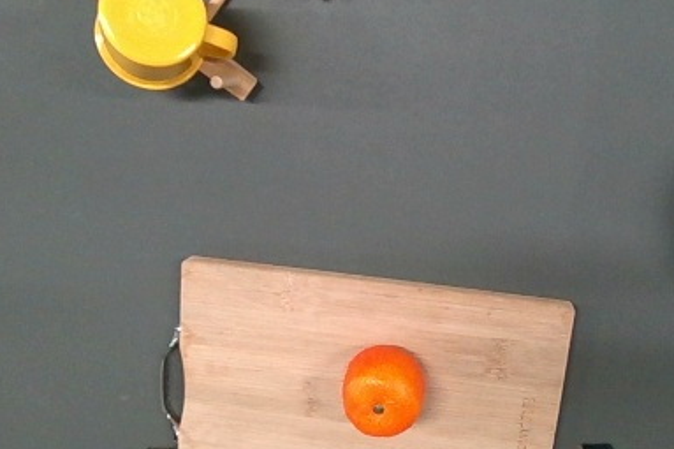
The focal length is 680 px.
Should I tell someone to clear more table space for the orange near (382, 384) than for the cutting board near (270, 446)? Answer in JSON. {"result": "no"}
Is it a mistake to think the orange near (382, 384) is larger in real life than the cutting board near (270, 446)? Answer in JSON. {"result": "yes"}
